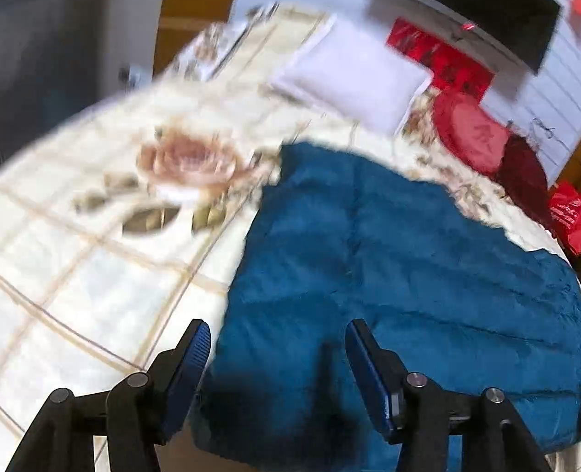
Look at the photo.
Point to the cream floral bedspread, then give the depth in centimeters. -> (x=62, y=274), 19.1 cm
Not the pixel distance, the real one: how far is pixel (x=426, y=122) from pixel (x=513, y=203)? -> 49.1 cm
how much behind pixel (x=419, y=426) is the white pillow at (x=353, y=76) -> 63.5 cm
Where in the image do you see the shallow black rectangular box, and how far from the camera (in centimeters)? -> There isn't a shallow black rectangular box in this view.
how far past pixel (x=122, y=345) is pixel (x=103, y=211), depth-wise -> 8.5 cm
